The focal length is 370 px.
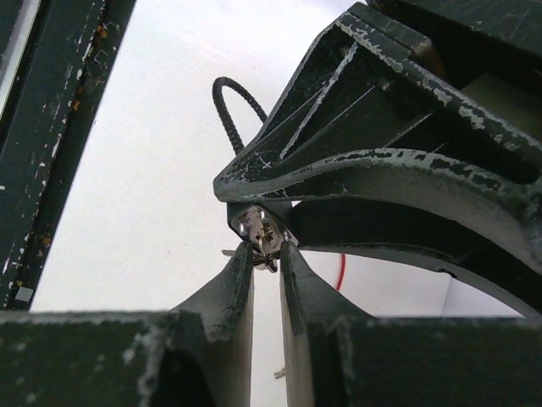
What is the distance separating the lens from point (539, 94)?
7.8 centimetres

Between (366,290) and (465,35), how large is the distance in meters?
0.566

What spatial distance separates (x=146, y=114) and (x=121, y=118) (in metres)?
0.027

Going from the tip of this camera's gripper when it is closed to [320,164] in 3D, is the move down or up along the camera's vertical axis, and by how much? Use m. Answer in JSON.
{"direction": "up", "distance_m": 0.029}

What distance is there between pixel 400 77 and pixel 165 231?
36.8cm

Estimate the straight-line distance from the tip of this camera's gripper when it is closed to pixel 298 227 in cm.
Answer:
1.8

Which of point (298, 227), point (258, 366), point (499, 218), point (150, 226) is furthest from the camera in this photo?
point (258, 366)

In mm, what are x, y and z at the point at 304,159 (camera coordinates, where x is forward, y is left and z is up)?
(119, -11, 14)

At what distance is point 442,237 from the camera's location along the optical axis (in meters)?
0.115

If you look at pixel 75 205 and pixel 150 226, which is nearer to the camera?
pixel 75 205

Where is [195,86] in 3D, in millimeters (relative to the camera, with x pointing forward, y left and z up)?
(418, 87, 135)

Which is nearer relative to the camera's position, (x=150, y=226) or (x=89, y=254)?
(x=89, y=254)

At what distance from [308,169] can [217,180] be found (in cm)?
5.7

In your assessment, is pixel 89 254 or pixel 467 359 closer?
pixel 467 359

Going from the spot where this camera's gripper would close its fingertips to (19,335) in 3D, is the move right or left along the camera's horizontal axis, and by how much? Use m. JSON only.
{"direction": "left", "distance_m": 0.021}

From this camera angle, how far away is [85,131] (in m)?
0.369

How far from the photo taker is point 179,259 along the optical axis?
42.8 cm

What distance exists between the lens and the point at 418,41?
89mm

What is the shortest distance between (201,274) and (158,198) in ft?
0.350

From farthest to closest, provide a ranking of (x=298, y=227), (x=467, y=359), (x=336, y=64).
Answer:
(x=298, y=227) → (x=336, y=64) → (x=467, y=359)

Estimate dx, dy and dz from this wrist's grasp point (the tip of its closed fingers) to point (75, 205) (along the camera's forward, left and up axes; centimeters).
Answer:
(21.6, 19.5, 1.6)

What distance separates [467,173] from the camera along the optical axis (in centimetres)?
6.1

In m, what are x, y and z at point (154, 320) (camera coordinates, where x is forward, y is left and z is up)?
(0.035, 0.011, -0.011)

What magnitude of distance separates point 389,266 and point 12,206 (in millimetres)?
549

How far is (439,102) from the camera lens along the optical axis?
0.074 m

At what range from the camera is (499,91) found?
85 millimetres

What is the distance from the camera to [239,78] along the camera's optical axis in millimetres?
447
